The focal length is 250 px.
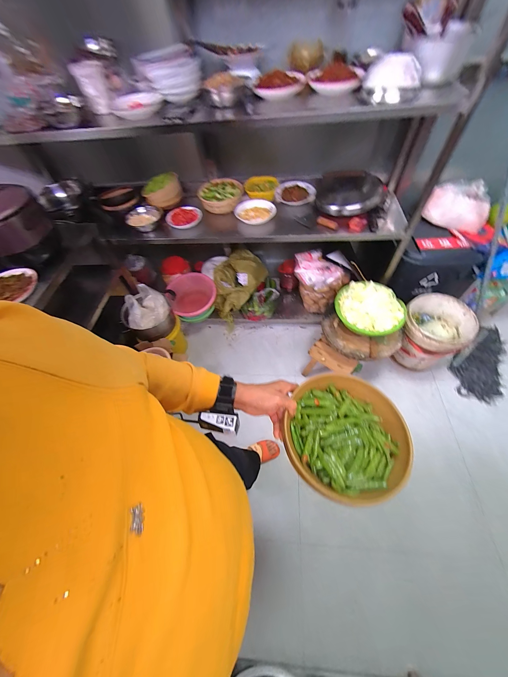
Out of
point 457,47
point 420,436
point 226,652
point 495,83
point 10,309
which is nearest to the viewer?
point 10,309

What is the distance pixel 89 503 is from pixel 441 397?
1.731 m

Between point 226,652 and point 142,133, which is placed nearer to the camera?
point 226,652

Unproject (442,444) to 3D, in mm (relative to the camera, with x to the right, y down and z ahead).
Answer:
(1021, 573, 1329)

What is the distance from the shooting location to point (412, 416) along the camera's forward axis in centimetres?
139.7

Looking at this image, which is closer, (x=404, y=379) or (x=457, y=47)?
(x=457, y=47)

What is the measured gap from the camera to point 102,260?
135.1 cm

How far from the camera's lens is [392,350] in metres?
1.216

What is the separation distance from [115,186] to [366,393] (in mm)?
1626

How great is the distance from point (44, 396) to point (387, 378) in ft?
5.348

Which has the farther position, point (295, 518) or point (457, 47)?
point (295, 518)

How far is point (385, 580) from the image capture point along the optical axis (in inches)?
40.21

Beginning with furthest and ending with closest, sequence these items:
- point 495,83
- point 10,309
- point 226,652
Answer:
point 495,83 → point 226,652 → point 10,309

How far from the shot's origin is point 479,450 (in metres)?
1.294

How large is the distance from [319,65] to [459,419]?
174.6 centimetres

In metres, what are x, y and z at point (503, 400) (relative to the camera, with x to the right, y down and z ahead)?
(1.377, 0.344, 1.354)

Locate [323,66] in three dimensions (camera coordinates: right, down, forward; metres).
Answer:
(0.246, -0.966, 0.871)

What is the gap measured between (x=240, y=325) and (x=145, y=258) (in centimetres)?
85.1

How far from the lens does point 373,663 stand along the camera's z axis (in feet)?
2.830

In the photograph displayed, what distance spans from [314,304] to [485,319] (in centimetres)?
105.5

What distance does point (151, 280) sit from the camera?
1896mm

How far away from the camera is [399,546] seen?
43.70 inches

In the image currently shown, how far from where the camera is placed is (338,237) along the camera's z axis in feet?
3.679
